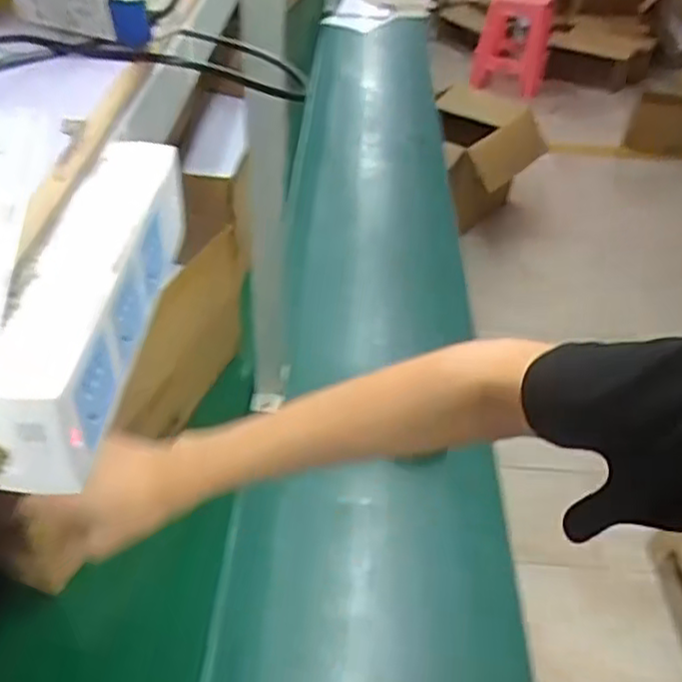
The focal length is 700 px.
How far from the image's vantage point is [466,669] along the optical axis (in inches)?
29.65

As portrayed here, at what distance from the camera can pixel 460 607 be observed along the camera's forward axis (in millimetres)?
801

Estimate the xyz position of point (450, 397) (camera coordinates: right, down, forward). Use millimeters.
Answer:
(70, 37, 450)

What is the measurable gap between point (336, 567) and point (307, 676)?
130 mm

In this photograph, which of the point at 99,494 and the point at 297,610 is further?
the point at 297,610

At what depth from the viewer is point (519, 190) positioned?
2668mm

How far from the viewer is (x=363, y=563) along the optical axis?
0.831 meters

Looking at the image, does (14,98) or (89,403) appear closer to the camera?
(89,403)

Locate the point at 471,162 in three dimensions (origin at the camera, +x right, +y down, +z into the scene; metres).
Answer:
(0.470, -0.644, 2.547)

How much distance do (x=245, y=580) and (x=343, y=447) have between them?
1.241ft

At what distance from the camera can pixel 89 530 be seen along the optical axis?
50.2 cm

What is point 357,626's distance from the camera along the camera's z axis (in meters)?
0.781

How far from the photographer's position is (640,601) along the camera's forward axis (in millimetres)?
1551

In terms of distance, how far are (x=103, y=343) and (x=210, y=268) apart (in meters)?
0.649

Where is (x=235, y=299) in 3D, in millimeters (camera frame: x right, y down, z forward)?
(-144, -56, 939)

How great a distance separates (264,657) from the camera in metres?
0.732

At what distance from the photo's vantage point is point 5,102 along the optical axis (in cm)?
35.9

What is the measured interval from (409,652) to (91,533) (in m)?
0.421

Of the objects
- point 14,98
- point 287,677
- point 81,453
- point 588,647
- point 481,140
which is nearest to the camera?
point 81,453

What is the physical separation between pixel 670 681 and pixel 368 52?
1.930 m

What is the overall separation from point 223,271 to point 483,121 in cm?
218.3

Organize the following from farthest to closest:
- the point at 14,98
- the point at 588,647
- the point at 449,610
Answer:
the point at 588,647
the point at 449,610
the point at 14,98

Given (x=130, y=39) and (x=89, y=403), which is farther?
(x=130, y=39)
